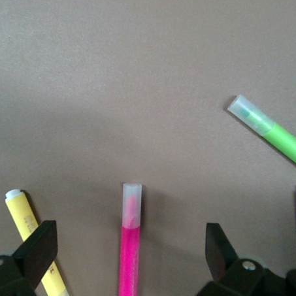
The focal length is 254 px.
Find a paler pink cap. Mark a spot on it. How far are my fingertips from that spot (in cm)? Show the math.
Where the fingertips would meet: pixel (131, 237), depth ≈ 16.4 cm
Paler pink cap: pixel (131, 208), depth ≈ 20.7 cm
Ahead = object depth - fingertip depth = 20.7 - 16.4 = 4.3 cm
Right of the fingertips ≈ -0.3 cm
Down from the fingertips ≈ -0.8 cm
Total distance = √(ahead² + right² + down²) = √(4.3² + (-0.3)² + (-0.8)²) = 4.4 cm
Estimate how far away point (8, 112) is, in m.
0.22
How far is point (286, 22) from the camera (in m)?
0.20
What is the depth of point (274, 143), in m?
0.20
